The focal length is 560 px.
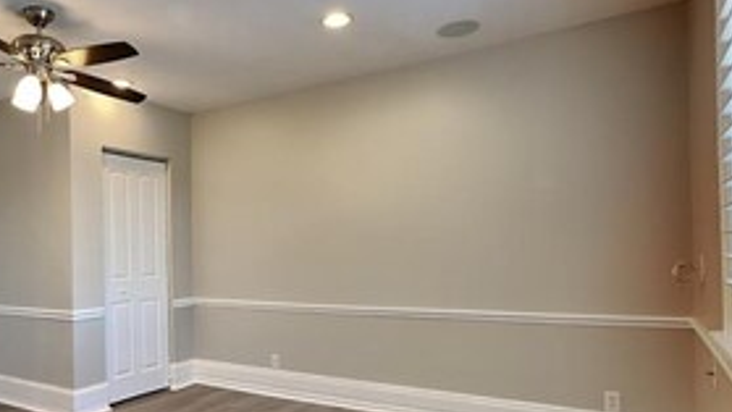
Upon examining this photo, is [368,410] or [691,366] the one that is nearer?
[691,366]

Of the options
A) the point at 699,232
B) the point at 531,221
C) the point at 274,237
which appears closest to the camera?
the point at 699,232

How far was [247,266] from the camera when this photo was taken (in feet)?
15.4

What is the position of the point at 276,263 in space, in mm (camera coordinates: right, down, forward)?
(-798, 504, 4581)

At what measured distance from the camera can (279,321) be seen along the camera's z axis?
178 inches

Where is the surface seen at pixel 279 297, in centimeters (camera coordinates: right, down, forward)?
(-77, 79, 455)

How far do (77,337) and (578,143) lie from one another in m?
3.59

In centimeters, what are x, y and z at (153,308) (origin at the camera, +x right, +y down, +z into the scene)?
(-187, 90, 450)

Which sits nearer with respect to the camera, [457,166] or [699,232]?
[699,232]

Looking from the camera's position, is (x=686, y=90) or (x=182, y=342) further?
(x=182, y=342)

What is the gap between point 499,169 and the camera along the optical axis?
393 cm

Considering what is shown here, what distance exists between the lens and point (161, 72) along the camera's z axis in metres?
3.84

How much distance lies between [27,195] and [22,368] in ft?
4.57

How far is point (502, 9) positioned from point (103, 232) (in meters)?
3.10

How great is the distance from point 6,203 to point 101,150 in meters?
0.96

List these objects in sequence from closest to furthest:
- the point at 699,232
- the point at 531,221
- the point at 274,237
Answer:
the point at 699,232, the point at 531,221, the point at 274,237

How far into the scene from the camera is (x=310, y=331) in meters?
4.39

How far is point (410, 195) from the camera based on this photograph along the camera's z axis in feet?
13.6

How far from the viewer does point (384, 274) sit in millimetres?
4188

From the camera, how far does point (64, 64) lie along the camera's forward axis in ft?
9.15

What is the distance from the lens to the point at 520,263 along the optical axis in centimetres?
384

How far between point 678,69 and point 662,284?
117 cm

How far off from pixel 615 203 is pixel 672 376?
3.34 feet
